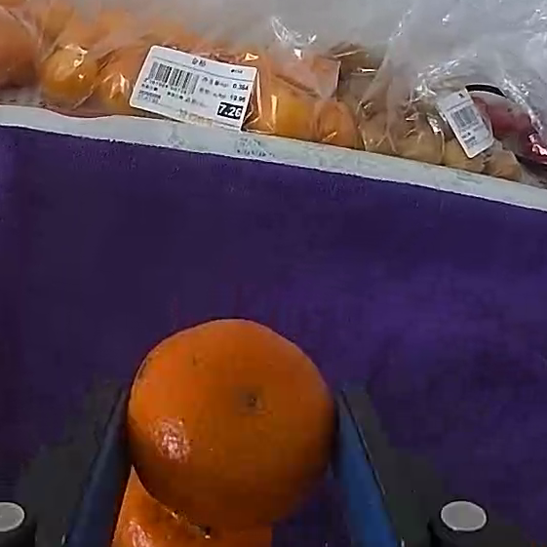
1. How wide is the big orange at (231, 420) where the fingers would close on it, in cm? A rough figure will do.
4 cm
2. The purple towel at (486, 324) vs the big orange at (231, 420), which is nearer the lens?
the big orange
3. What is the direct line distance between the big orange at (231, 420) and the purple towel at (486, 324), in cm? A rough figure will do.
18 cm
